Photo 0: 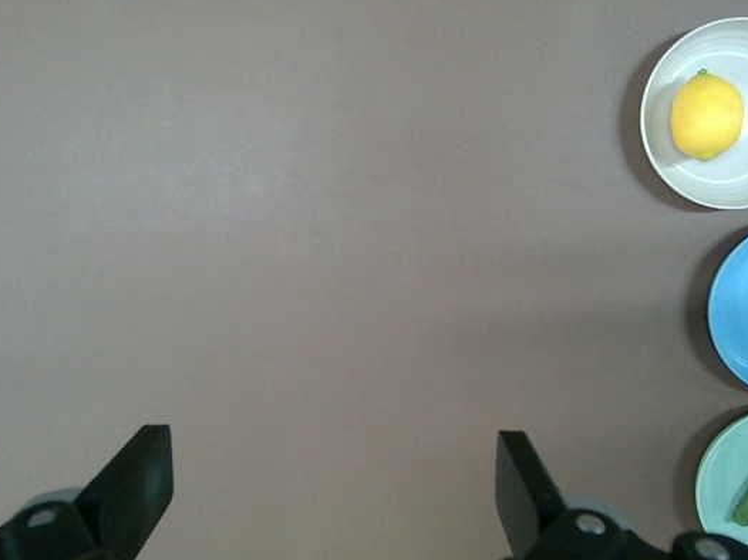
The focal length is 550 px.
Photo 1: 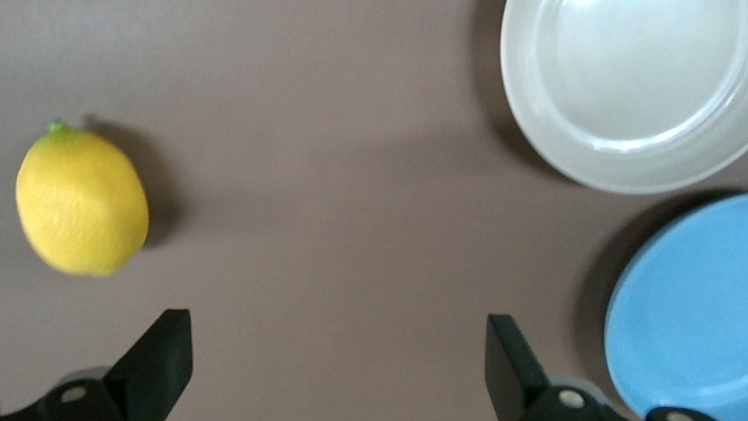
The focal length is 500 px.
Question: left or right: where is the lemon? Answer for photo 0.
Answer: Right.

